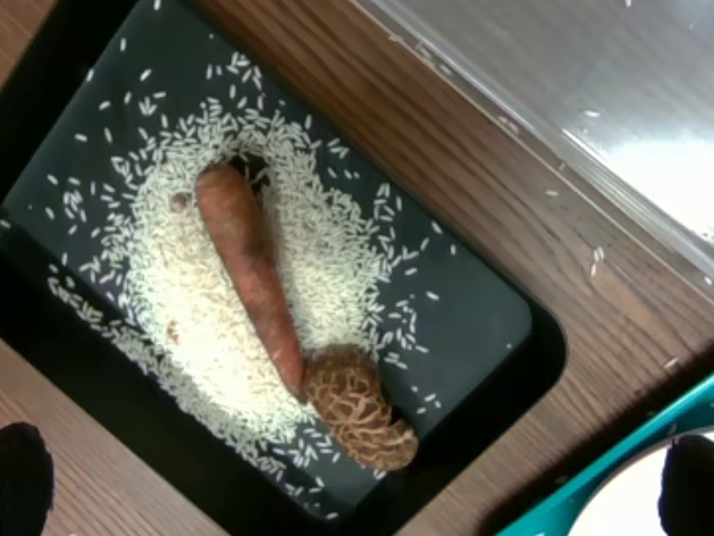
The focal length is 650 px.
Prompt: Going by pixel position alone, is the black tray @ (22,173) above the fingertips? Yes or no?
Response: Yes

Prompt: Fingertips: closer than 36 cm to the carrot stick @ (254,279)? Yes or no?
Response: Yes

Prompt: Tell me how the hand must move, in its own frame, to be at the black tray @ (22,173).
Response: 17.4 cm to the left; 4.6 cm down; 24.2 cm forward

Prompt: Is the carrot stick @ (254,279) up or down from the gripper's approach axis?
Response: Down

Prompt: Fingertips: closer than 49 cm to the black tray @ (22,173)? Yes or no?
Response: Yes

